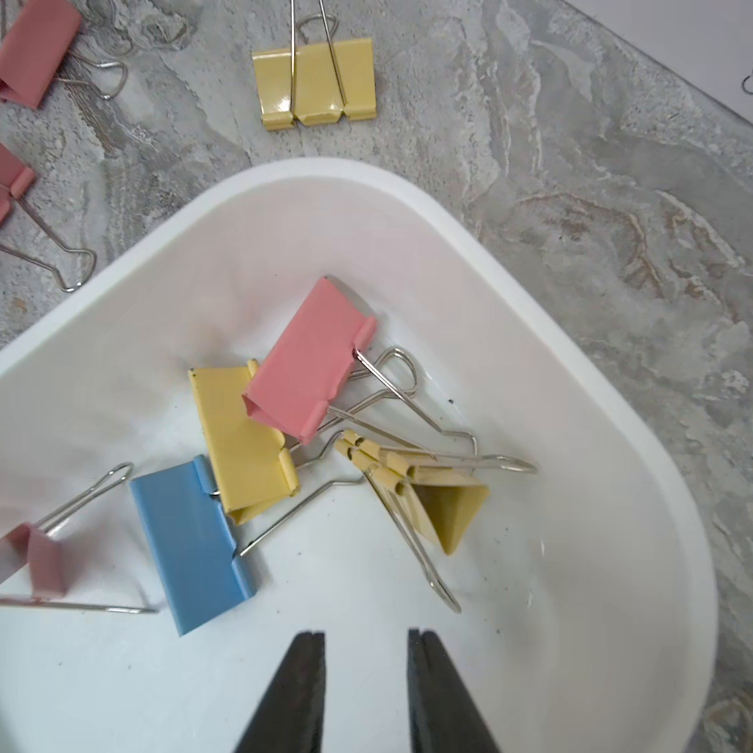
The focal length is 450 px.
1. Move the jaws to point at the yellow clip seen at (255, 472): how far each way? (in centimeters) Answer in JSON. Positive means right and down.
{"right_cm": -3.9, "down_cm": -0.1}
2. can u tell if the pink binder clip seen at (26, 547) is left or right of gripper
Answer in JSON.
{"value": "left"}
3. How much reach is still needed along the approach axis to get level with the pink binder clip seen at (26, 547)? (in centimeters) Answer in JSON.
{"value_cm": 3.9}
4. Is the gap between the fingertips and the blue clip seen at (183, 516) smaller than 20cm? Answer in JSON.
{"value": true}
